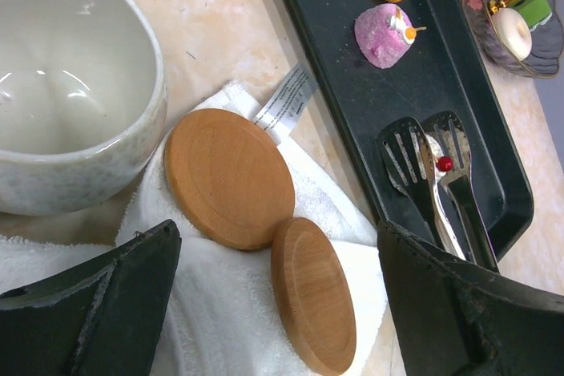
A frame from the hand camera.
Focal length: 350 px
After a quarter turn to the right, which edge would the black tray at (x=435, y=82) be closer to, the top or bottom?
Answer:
Bottom.
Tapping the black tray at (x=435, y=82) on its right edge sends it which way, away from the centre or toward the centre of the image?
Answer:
Toward the centre.
